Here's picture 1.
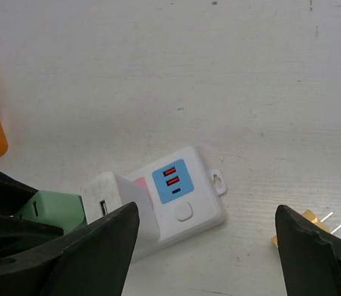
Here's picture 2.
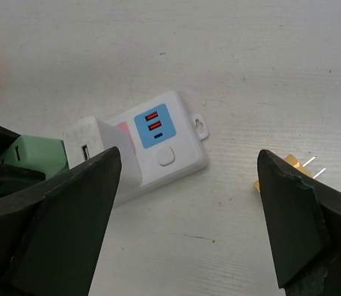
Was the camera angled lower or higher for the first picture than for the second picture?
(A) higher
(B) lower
A

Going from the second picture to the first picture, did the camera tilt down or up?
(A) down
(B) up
B

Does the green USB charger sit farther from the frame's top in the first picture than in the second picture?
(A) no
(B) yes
B

